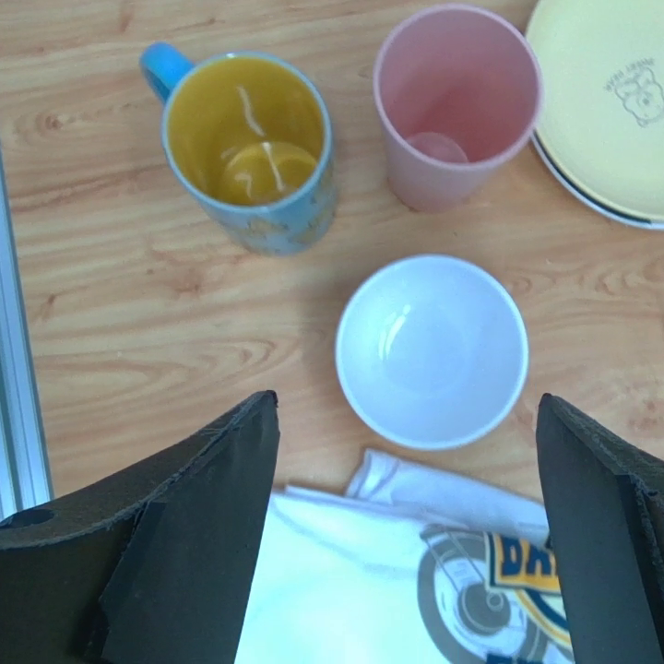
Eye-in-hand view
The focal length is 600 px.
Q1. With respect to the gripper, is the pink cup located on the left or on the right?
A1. right

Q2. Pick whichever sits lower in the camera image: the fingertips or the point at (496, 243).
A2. the fingertips

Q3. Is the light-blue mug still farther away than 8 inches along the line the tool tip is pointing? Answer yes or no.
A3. yes

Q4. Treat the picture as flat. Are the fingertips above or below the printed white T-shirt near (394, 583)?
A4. above

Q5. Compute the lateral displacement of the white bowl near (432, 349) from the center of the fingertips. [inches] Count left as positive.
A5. -0.6

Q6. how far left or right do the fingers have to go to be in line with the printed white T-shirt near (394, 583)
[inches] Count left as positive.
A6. 0.4

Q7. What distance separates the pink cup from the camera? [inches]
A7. 15.2

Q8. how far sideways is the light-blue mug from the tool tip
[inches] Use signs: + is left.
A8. 4.3

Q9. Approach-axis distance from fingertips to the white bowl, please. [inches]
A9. 6.8

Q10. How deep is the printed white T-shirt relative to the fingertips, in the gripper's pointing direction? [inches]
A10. 1.6

